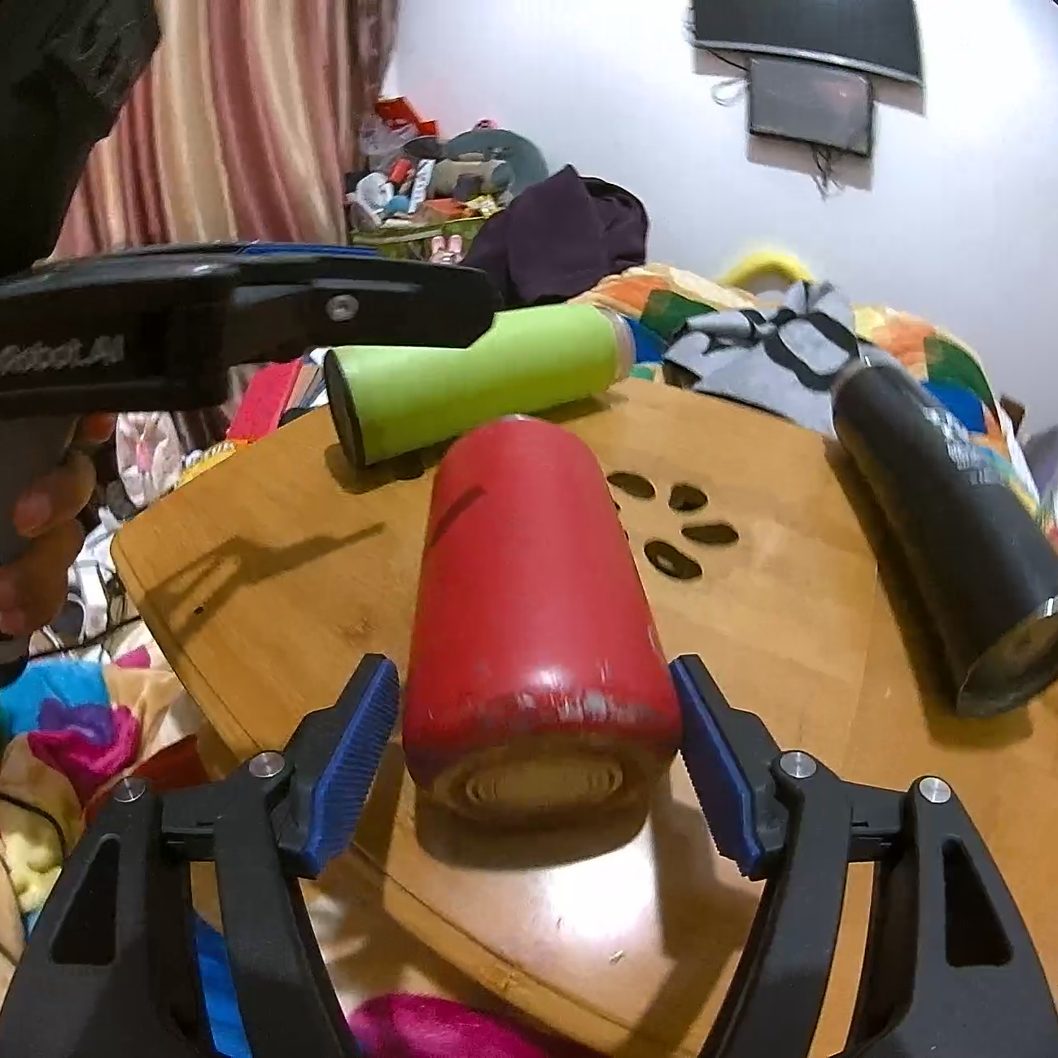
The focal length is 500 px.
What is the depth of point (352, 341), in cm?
8.9
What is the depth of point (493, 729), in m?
0.085
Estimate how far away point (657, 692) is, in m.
0.094
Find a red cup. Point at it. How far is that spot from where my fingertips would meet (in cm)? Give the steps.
Where the fingertips would meet: at (530, 679), depth: about 12.9 cm
Red cup: at (538, 601), depth: about 10.0 cm
Forward = object depth - fingertip depth = 10.0 - 12.9 = -2.9 cm
Right of the fingertips: about 0.1 cm
Down from the fingertips: about -2.4 cm
Distance = sqrt(forward^2 + right^2 + down^2) = sqrt((-2.9)^2 + 0.1^2 + (-2.4)^2) = 3.8 cm
